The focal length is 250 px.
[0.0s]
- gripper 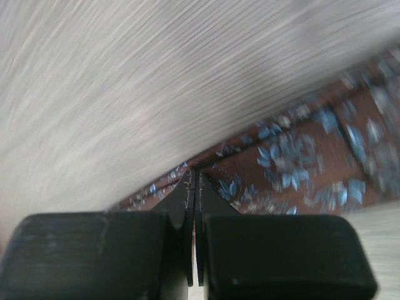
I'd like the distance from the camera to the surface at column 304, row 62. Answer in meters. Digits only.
0.108

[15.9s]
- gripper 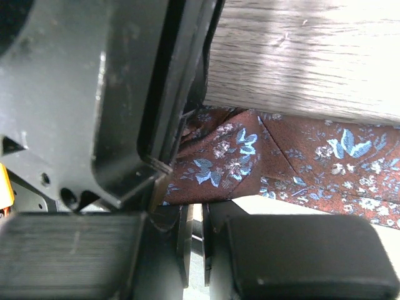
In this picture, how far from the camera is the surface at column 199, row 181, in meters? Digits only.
0.104

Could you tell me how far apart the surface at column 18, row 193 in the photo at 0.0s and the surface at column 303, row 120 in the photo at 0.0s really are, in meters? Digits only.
0.288

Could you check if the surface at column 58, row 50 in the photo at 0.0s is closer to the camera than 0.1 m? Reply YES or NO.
NO

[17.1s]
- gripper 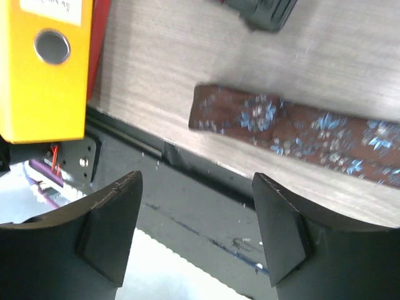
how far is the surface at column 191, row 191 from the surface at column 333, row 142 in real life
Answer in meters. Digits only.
0.152

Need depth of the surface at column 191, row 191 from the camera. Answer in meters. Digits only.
0.276

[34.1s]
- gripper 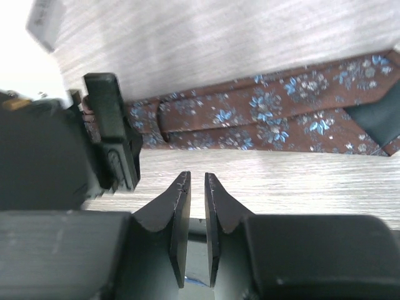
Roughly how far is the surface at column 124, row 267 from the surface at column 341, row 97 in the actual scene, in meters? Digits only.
0.201

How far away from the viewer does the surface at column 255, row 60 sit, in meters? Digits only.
0.227

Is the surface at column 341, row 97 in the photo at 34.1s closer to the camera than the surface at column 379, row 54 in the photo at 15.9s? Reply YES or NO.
NO

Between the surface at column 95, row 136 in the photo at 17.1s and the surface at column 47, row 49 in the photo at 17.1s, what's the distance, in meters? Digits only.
0.124

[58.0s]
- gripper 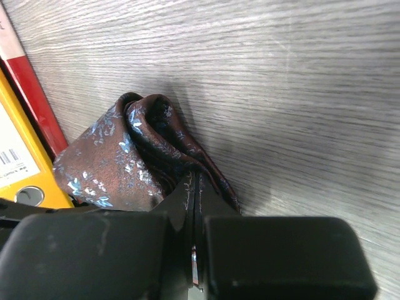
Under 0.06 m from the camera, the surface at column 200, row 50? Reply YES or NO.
NO

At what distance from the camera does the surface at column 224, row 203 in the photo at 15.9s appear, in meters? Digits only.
0.095

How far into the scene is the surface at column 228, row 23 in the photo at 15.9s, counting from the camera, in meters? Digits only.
0.115

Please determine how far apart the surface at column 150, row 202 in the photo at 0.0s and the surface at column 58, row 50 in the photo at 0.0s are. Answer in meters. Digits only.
0.121

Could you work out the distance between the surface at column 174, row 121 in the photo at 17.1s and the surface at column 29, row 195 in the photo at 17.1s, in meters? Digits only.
0.314

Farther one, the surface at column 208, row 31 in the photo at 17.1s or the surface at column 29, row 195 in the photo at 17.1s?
surface at column 29, row 195 in the photo at 17.1s

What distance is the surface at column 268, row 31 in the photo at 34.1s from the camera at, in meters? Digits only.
0.216

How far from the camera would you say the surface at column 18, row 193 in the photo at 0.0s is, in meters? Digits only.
0.258

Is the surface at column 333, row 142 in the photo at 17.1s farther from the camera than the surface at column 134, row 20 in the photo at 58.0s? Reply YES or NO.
YES

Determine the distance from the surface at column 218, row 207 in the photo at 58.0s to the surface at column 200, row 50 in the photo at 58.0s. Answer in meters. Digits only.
0.068

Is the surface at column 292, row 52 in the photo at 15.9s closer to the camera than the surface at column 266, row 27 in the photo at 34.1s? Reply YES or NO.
YES

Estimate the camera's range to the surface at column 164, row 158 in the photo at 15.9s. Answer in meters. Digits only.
0.066

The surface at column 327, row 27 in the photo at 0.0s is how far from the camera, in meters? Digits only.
0.100

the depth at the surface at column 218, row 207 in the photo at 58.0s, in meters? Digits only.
0.090

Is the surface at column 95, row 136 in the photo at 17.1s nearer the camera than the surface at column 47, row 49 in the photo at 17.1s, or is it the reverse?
surface at column 47, row 49 in the photo at 17.1s

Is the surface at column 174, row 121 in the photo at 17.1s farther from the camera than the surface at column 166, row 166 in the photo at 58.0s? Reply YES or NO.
YES

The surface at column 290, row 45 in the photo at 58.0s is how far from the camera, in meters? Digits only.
0.082

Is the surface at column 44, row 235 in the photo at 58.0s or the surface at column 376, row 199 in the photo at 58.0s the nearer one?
surface at column 44, row 235 in the photo at 58.0s

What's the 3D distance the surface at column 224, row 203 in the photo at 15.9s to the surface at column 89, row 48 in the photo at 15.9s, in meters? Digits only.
0.076

